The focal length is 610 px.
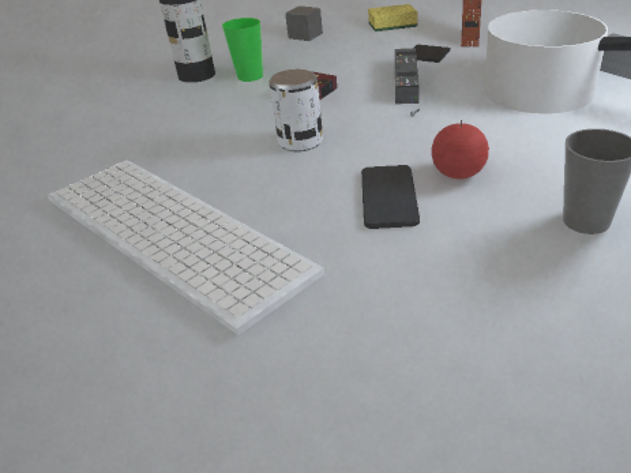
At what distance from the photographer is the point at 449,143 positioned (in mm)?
826

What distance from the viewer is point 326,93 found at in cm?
115.2

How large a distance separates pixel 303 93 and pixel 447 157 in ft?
0.81

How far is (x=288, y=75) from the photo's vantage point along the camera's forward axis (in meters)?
0.95

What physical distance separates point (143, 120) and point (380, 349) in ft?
2.35

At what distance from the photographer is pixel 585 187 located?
694mm

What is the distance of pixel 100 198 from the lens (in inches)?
34.89

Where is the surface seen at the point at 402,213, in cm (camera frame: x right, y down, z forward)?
(11.6, -3.1, 79.7)

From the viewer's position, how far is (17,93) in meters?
1.30

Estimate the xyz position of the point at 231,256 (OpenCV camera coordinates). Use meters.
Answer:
(-0.100, 0.025, 0.742)

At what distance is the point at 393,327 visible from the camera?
638 mm

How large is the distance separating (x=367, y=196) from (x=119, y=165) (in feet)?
1.29

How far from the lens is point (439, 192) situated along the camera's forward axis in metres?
0.84

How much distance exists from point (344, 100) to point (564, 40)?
427 mm

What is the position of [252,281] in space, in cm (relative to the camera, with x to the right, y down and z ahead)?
(-7.0, 5.1, 70.0)

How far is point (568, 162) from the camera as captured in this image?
701 millimetres
